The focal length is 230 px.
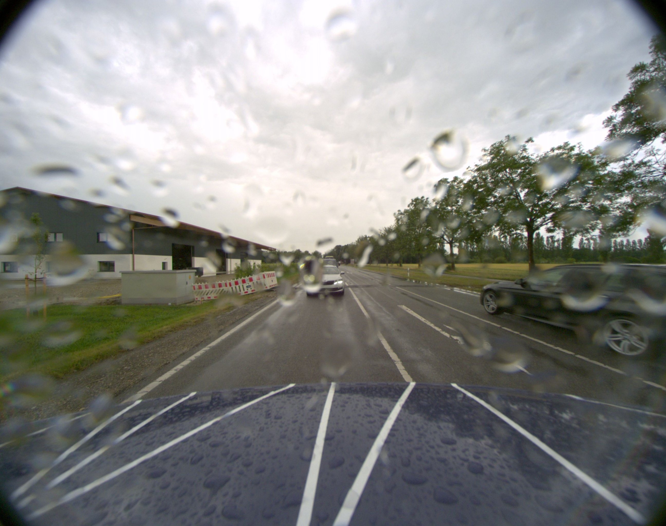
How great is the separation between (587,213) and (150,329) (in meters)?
26.4

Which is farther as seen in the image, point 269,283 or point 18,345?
point 269,283

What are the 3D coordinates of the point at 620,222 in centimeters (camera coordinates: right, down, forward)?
(1577, -237, 1289)

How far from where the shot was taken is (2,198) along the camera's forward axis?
2716 cm

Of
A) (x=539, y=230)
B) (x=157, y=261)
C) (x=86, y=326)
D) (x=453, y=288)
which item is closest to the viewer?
(x=86, y=326)

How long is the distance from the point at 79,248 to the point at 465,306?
39.7 meters

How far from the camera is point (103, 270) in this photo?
27.8m

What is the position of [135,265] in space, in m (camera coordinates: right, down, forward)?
(-24.11, -0.04, 28.31)

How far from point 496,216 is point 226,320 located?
22658mm

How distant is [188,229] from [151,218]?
6604 millimetres

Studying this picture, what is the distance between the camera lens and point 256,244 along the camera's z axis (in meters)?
62.4

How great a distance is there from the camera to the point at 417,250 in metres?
45.4

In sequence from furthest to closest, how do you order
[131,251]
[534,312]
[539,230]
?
[131,251] > [539,230] > [534,312]

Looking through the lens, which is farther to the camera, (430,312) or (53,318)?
(53,318)

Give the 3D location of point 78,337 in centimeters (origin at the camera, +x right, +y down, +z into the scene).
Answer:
(-782, 221, 716)

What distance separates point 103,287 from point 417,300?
26019 mm

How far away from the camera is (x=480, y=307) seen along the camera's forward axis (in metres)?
8.40

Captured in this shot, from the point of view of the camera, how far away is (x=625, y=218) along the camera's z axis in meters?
12.5

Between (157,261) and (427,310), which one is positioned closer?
(427,310)

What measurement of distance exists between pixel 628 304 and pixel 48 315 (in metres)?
17.8

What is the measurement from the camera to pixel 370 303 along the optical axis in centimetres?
911

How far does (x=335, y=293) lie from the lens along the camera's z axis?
10.4m

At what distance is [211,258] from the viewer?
47006 millimetres
